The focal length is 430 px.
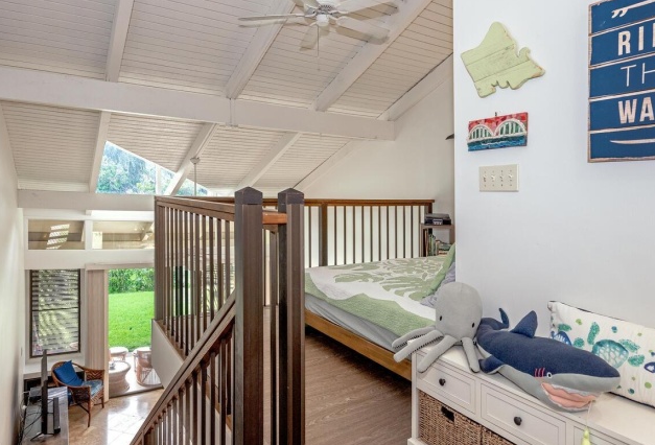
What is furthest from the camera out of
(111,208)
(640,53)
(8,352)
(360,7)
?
(111,208)

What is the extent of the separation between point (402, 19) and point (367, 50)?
0.64 meters

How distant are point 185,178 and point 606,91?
6.57m

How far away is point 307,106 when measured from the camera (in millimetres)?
6111

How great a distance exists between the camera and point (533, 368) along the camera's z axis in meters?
1.31

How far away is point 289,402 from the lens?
1.52 metres

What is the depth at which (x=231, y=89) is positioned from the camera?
205 inches

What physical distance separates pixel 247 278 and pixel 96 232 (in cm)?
734

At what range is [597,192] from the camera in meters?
1.46

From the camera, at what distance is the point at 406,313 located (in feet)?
7.30

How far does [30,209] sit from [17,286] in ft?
4.86

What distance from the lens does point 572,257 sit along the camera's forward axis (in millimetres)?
1541

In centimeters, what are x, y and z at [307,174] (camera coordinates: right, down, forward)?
(-37, -89, 815)

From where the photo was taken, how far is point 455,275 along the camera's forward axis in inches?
81.4

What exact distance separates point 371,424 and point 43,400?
550 centimetres

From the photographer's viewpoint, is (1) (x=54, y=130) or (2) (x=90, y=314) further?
(2) (x=90, y=314)

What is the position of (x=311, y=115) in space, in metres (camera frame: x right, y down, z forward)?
(-0.21, -1.44, 5.89)

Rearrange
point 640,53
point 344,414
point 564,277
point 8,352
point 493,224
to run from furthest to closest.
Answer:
point 8,352 → point 344,414 → point 493,224 → point 564,277 → point 640,53

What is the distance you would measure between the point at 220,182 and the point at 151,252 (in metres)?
1.73

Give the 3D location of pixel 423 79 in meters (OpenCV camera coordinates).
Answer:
(1.32, -1.95, 5.93)

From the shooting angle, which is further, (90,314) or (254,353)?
(90,314)

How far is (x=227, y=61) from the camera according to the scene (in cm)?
492

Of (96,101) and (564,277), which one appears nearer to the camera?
(564,277)
